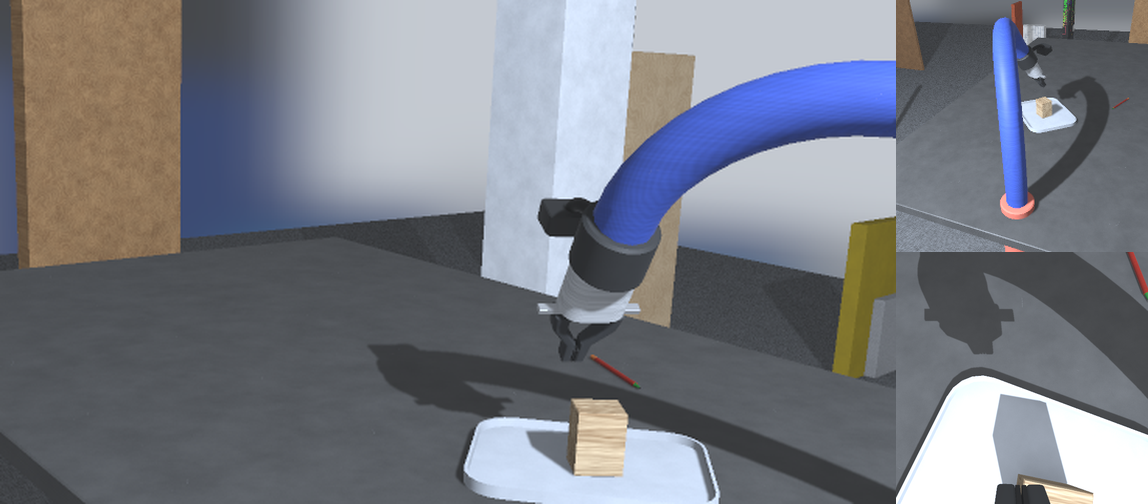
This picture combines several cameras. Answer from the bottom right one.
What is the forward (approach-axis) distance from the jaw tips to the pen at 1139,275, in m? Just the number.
0.238
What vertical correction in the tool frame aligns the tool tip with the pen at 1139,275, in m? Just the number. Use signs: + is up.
0.156
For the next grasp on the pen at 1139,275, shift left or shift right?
right
